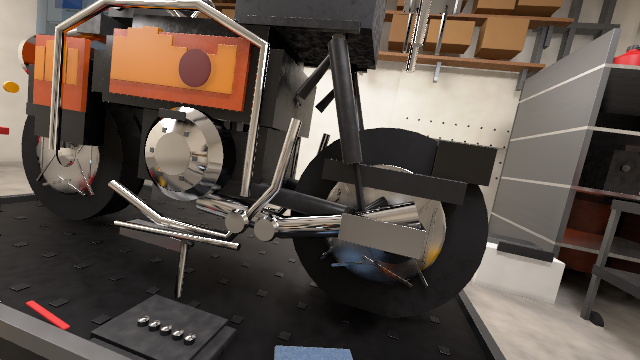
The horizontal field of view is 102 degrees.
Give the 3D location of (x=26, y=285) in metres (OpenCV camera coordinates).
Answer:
(-1.237, 0.445, 1.105)

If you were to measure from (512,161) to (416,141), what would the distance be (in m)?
2.847

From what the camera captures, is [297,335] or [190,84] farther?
[190,84]

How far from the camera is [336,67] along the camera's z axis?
116.7 centimetres

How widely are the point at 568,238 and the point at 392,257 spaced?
8.251 ft

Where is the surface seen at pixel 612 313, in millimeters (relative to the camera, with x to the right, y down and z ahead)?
(2407, 1099, 2157)

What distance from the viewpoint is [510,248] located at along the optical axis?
2.166 metres

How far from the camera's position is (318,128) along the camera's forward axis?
5094mm

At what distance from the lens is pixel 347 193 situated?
1.324 metres

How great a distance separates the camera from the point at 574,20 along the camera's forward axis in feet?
12.639

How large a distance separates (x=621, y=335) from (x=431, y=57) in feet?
12.673

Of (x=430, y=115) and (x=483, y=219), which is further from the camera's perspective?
(x=430, y=115)

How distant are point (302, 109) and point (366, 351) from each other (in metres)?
1.265

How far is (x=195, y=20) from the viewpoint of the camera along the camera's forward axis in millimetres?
1311

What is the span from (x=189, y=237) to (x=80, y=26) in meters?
1.461

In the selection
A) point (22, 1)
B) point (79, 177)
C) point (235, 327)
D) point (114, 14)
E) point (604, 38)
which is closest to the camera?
point (235, 327)

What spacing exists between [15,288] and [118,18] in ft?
5.032

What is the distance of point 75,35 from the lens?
160.4 centimetres

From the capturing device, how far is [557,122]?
8.382ft

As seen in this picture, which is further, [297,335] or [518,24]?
[518,24]

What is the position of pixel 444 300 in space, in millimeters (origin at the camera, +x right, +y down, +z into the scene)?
(599, 580, 1261)

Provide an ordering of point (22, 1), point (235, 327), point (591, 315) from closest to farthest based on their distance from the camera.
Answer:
1. point (235, 327)
2. point (591, 315)
3. point (22, 1)

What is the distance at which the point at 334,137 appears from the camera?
5031mm
